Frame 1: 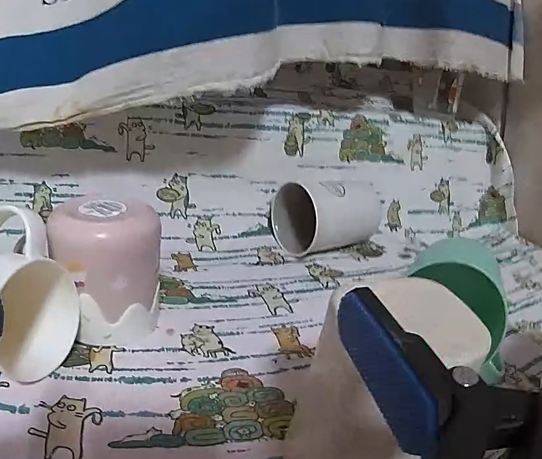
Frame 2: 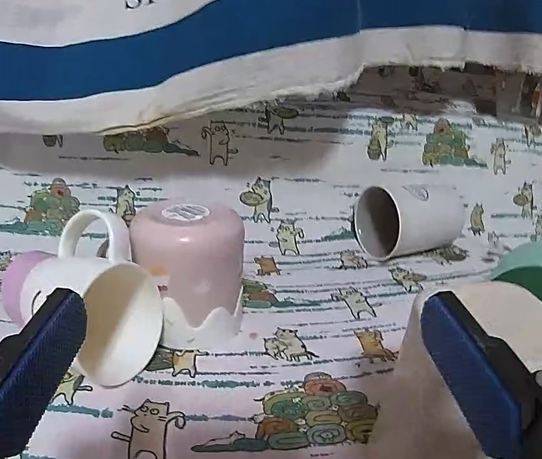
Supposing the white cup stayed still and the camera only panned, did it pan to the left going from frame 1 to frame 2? yes
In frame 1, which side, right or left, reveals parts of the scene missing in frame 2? right
